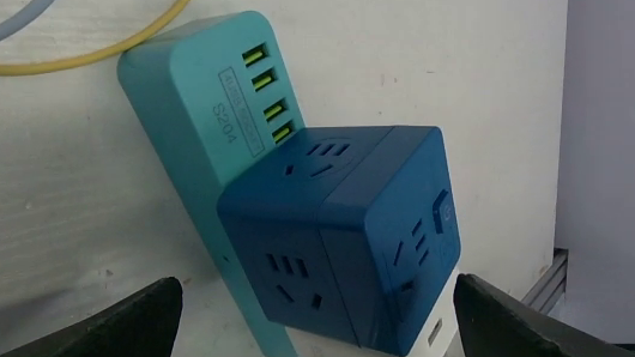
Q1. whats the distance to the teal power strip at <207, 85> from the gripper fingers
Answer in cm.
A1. approx 7.5 cm

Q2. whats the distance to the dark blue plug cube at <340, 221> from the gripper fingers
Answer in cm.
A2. approx 2.9 cm

